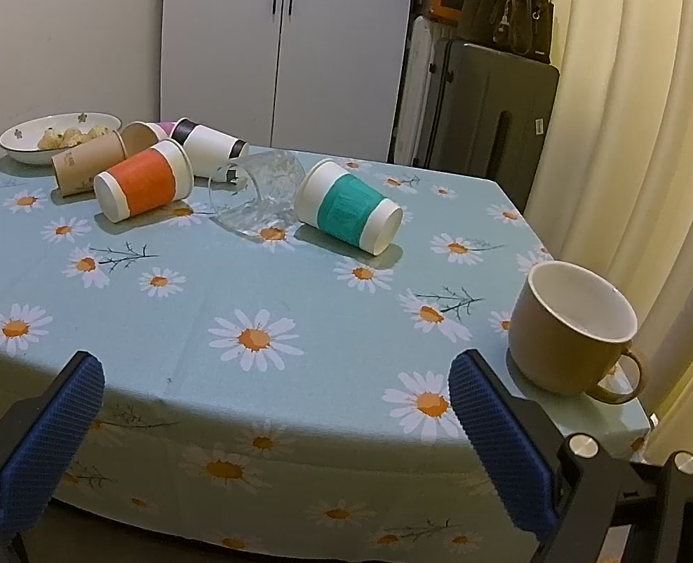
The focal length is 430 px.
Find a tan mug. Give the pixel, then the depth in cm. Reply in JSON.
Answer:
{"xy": [572, 330], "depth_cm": 25.8}

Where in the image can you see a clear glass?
(258, 192)

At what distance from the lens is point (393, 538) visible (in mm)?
335

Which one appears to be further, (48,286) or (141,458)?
(48,286)

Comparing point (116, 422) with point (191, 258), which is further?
point (191, 258)

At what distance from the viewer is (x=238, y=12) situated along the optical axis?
4.646 ft

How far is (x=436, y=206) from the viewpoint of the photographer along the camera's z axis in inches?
22.02

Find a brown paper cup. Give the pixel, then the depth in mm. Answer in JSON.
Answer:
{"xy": [88, 162], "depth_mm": 412}

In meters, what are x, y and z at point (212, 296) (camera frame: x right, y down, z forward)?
(-0.107, 0.013, 0.335)

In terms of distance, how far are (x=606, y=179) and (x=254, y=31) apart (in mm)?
1368

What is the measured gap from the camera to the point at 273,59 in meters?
1.53

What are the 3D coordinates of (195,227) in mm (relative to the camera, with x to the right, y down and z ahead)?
(-153, -54, 416)

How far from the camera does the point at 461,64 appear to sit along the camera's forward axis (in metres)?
1.12

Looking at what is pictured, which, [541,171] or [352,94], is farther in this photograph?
[352,94]

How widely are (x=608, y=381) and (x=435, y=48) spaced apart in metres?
1.31

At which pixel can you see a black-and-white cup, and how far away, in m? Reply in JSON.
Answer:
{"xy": [209, 148], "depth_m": 0.482}

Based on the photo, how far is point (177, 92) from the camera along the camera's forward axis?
5.211 ft

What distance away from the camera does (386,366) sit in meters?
0.30

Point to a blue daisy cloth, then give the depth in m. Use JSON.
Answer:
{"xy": [209, 292], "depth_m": 0.338}

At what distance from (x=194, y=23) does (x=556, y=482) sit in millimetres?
1841

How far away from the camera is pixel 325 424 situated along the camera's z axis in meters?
0.26

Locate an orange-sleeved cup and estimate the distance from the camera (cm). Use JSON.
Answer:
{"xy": [142, 180], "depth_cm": 38.8}

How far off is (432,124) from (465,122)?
163mm
